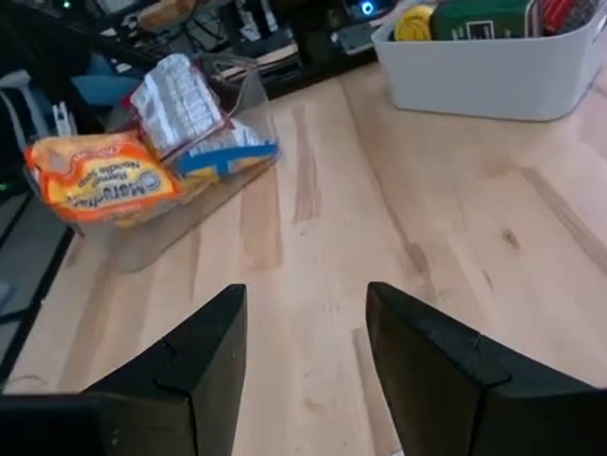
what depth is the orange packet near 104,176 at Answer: Looks like 41.5 cm.
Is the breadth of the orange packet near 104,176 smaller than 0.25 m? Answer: yep
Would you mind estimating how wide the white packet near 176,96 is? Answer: Around 8.9 cm across.
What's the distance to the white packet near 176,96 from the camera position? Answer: 46.4 cm, roughly.
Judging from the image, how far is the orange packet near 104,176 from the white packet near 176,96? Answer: Approximately 12.1 cm.
